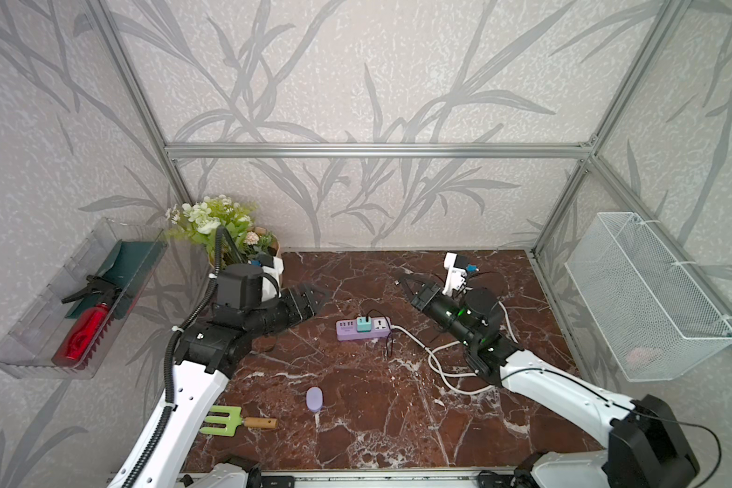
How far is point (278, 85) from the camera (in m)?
0.850
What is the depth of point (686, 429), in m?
0.715
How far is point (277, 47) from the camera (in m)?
0.789
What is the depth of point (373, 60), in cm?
81.0
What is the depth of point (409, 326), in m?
1.033
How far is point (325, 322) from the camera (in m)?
1.037
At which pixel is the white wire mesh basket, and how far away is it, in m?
(663, 327), 0.621 m
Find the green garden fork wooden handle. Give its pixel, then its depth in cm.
(249, 422), 83.5 cm
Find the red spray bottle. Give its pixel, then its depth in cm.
(87, 336), 60.0 cm
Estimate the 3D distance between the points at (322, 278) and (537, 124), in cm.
76.8
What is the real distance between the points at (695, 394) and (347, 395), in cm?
74.5
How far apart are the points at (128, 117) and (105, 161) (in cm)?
15.0
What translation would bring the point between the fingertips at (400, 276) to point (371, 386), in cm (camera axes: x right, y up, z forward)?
-5.8, -29.1, 16.0
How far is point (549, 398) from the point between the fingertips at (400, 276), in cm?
35.9
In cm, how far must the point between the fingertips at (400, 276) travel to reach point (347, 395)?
36.5
